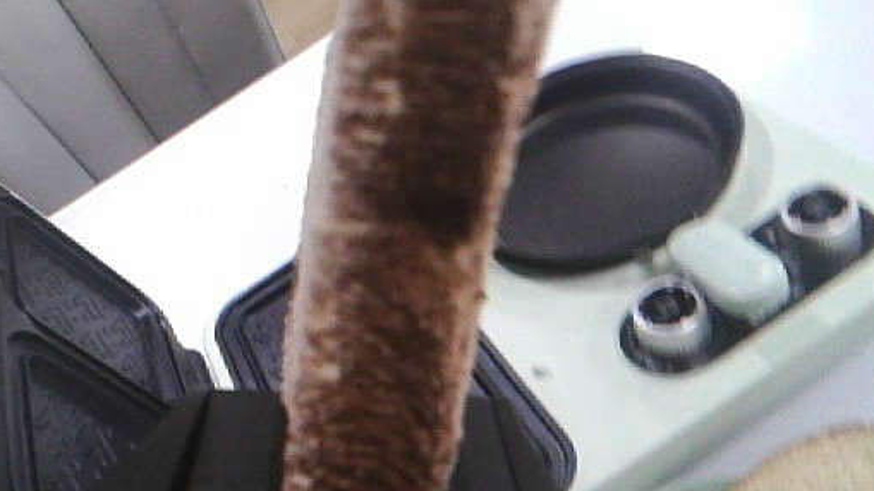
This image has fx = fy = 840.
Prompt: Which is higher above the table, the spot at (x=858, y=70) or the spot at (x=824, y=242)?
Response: the spot at (x=824, y=242)

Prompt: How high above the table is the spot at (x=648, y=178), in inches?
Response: approximately 2.2 in

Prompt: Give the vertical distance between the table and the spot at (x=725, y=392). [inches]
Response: approximately 2.3 in

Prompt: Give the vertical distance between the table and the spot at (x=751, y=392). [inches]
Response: approximately 2.0 in

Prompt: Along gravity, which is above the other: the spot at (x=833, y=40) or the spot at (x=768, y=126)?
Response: the spot at (x=768, y=126)

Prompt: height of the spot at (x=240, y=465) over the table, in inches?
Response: approximately 13.2 in

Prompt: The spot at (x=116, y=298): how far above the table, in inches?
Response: approximately 4.9 in

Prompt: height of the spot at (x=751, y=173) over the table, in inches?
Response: approximately 2.4 in

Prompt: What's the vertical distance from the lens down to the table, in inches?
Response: approximately 16.1 in

